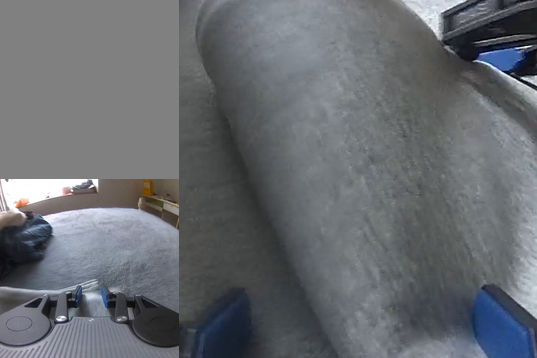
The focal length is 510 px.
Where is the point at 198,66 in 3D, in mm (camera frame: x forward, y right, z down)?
(253, -84, -59)

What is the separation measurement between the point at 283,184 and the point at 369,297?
0.164 feet

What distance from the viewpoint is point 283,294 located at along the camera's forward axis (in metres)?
0.160

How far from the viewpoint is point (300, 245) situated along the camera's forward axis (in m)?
0.154

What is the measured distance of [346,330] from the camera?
13.3cm

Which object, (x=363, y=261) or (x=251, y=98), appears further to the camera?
(x=251, y=98)

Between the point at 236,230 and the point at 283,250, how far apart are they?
18 millimetres

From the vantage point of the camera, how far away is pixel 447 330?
13.6 centimetres

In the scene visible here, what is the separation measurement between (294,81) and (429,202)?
2.54 inches

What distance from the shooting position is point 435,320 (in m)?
0.136

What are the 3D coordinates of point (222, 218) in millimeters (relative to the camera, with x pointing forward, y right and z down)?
(176, -48, 14)

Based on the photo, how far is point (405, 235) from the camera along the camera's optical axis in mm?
150

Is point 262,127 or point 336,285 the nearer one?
point 336,285

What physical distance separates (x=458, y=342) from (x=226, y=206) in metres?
0.096

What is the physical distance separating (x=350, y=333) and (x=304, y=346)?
21 millimetres

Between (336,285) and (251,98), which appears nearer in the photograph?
(336,285)

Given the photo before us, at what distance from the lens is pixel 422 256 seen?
0.149 meters

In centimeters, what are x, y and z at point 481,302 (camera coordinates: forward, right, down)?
(13.3, 3.4, 3.4)

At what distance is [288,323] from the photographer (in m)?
0.152

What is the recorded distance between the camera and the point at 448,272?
0.492 feet

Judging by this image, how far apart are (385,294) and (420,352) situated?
0.060 feet
